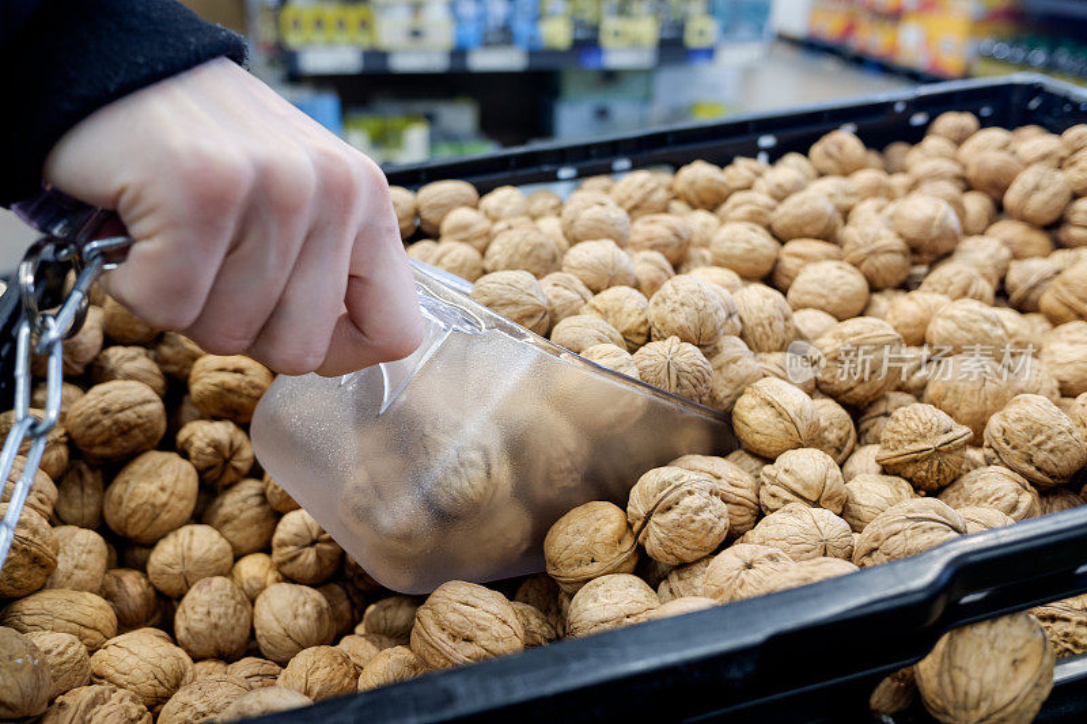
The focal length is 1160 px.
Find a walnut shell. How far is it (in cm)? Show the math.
Position in the image: (465, 625)
Edges: (412, 630), (519, 621)
Span in the image = √((519 − 412)² + (630 − 621)²) = 107 px
Actual span ≈ 3.8 cm
Distance from the camera = focal length × actual span ÷ span in the image = 1160 × 3.8 ÷ 107 = 41.2 cm
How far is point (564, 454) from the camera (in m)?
0.451
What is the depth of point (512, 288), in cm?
51.1
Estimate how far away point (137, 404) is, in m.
0.512
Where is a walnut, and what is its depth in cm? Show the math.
Position in the image: (908, 531)
Edges: (853, 552), (958, 514)
Span in the image = √((958 − 853)² + (552 − 514)²) = 112 px
Actual span ≈ 3.9 cm
Distance from the camera = focal length × actual span ÷ span in the image = 1160 × 3.9 ÷ 112 = 40.4 cm
